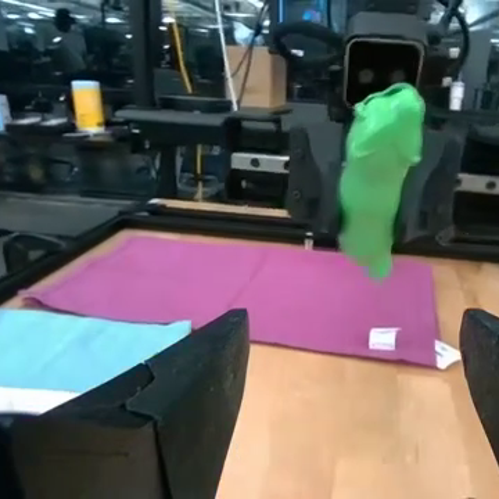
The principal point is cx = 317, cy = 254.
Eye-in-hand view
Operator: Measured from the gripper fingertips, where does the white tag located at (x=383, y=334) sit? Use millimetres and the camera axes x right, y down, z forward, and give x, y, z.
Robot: 55, 62, 339
